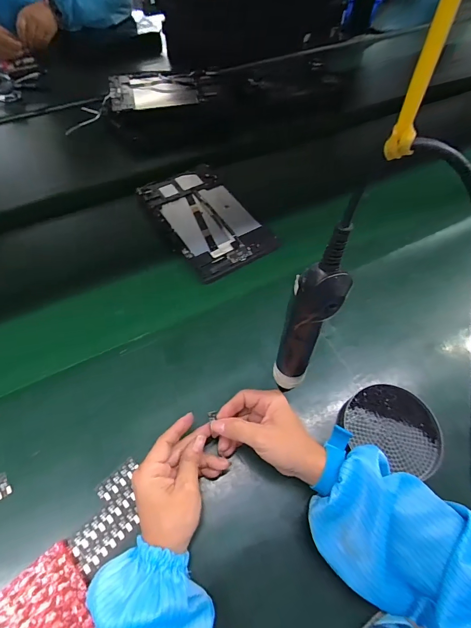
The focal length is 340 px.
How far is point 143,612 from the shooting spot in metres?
0.273

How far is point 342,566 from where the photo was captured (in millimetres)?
328

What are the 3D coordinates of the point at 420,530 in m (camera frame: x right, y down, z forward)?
(0.173, 0.202, 0.319)

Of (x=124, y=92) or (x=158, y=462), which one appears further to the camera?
(x=124, y=92)

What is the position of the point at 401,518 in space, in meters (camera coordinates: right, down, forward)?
(0.157, 0.193, 0.323)

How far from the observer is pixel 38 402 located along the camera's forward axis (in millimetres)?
428

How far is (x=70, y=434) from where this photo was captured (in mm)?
417

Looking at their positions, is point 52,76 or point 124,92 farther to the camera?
point 52,76

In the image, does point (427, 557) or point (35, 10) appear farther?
point (35, 10)

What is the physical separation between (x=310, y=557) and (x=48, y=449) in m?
0.322

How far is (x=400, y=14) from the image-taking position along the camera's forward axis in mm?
1183

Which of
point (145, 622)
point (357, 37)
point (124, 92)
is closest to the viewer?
point (145, 622)

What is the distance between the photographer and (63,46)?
1066 mm

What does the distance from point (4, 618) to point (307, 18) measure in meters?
1.266

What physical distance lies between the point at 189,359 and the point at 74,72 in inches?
45.59

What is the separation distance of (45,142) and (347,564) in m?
1.038

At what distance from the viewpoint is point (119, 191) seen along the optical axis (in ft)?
2.008

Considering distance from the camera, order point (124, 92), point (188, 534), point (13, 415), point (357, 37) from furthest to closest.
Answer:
point (357, 37) → point (124, 92) → point (13, 415) → point (188, 534)

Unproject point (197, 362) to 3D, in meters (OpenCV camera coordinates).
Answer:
(-0.052, 0.066, 0.470)

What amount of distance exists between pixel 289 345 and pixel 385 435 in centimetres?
18.4

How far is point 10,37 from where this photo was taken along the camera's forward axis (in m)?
0.817

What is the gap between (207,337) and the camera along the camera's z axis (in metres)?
0.478

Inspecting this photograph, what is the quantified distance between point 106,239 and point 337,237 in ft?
1.602
